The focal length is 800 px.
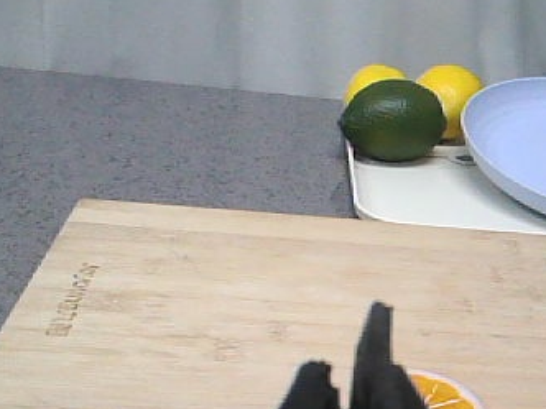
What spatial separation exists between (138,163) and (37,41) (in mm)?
252

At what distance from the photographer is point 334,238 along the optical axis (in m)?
0.504

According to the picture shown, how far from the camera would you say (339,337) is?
15.89 inches

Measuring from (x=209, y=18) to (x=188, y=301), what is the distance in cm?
44.7

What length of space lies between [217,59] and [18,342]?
0.491m

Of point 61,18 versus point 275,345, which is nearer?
point 275,345

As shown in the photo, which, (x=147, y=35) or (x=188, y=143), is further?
(x=147, y=35)

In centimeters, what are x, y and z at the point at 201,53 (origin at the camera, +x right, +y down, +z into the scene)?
(-7.0, -15.0, 82.4)

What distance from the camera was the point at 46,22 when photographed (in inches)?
31.91

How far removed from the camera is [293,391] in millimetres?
110

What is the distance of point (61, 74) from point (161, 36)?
10.7 centimetres

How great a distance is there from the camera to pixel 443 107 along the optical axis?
69.5 cm

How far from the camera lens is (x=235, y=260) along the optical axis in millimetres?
470

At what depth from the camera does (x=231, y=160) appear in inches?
25.92

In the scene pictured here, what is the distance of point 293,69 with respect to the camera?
0.830 meters

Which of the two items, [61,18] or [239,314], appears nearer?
[239,314]

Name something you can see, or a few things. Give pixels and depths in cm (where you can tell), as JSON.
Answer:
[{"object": "light wooden cutting board", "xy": [244, 326], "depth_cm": 40.8}, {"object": "flat orange slice", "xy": [444, 406]}]

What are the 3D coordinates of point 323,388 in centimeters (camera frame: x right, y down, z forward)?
(0.7, 2.5, 11.0)
